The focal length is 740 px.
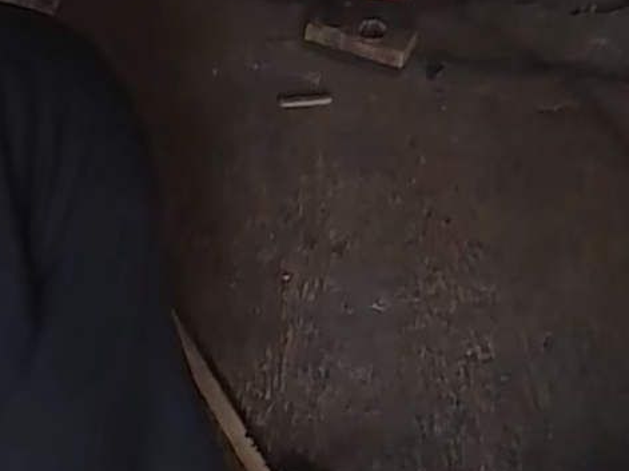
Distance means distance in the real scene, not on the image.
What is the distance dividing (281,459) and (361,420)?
81mm

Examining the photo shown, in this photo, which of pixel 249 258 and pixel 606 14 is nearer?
pixel 249 258

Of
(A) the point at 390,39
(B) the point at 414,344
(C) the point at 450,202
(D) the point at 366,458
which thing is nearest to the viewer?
(D) the point at 366,458

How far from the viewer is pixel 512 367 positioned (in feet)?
2.358

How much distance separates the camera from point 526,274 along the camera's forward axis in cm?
78.5

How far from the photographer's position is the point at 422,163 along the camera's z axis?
0.866m

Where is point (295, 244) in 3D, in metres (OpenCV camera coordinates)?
(-0.020, 0.010, 0.790)

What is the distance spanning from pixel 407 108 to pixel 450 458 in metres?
0.443

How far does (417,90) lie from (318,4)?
0.236 metres

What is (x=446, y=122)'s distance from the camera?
91.8 cm

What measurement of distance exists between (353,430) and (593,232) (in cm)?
36.9

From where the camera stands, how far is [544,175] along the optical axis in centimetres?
88.6

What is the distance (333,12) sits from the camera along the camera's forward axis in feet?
3.534

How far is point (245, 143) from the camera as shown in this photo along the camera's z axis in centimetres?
92.0

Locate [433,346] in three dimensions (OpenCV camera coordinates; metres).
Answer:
(0.114, 0.107, 0.722)

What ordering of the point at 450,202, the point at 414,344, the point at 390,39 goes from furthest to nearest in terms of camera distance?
the point at 390,39 → the point at 450,202 → the point at 414,344

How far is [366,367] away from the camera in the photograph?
0.702 meters

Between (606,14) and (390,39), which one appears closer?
(390,39)

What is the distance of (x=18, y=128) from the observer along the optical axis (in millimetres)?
267

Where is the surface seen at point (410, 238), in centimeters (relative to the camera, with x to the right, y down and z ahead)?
(10.2, 0.3, 79.6)

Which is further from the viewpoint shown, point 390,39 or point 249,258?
point 390,39

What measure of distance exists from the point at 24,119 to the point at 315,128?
0.662 meters
